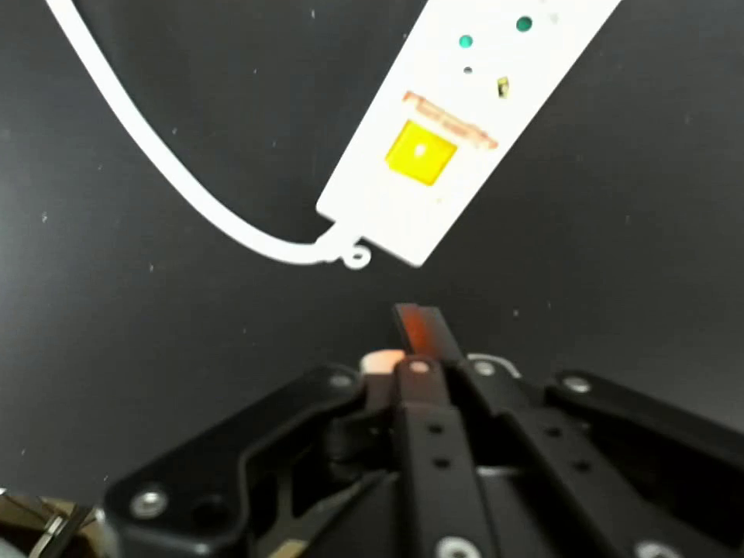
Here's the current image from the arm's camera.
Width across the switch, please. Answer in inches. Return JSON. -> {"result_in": 0.8}
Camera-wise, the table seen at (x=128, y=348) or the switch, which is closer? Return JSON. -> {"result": "switch"}
